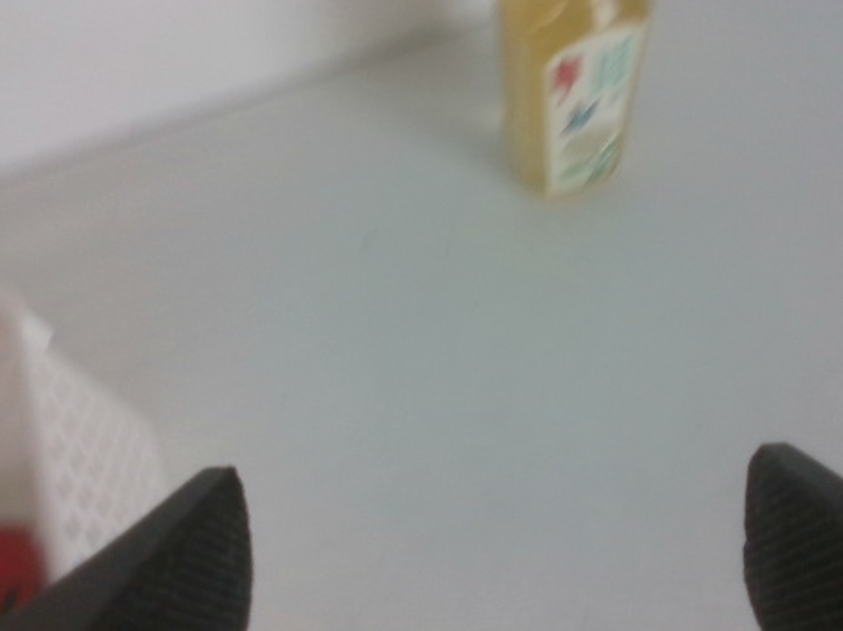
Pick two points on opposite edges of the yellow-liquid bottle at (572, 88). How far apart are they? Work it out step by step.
Real size ≈ 6.4 cm
Opposite edges: (506, 88), (634, 88)
Size in the image = 634 − 506 = 128 px
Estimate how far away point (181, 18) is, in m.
0.43
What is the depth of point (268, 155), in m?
0.50
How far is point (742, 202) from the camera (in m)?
0.46
